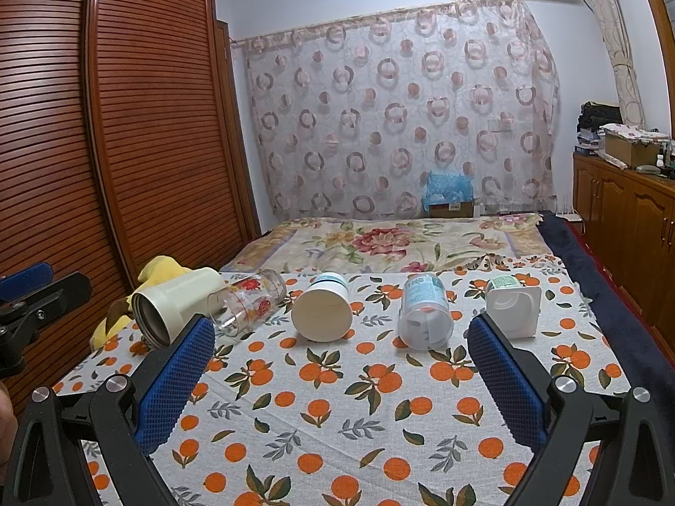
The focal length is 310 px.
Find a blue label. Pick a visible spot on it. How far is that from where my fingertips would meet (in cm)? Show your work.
Where the fingertips would meet: pixel (343, 316), depth ≈ 12.9 cm
Blue label: pixel (425, 289), depth ≈ 33.2 cm
Ahead = object depth - fingertip depth = 33.2 - 12.9 = 20.3 cm
Right of the fingertips ≈ 9.1 cm
Down from the fingertips ≈ 2.9 cm
Distance = √(ahead² + right² + down²) = √(20.3² + 9.1² + 2.9²) = 22.4 cm
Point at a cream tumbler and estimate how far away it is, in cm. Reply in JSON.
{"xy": [175, 303], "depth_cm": 35.9}
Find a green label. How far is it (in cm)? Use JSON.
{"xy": [504, 283], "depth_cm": 32.2}
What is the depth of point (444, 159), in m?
2.090
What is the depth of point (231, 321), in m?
0.424
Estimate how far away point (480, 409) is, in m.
0.223
